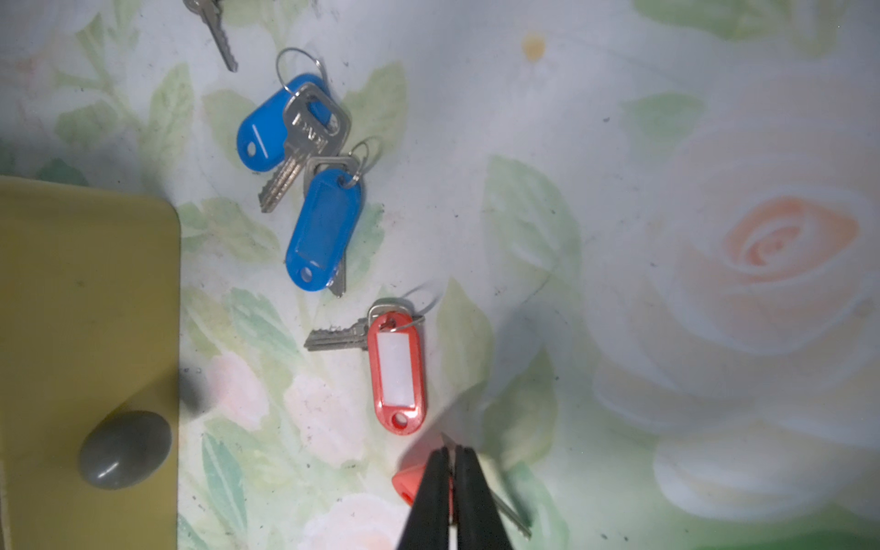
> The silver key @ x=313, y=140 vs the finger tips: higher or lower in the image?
higher
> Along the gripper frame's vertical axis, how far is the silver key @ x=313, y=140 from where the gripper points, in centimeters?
up by 8.1 cm
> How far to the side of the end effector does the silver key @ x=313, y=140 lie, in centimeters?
left by 5.3 cm
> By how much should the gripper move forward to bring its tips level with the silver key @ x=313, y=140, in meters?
0.071 m
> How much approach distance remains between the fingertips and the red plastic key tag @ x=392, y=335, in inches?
1.6 in
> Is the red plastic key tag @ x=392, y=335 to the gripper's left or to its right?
left
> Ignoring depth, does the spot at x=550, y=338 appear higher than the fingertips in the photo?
yes
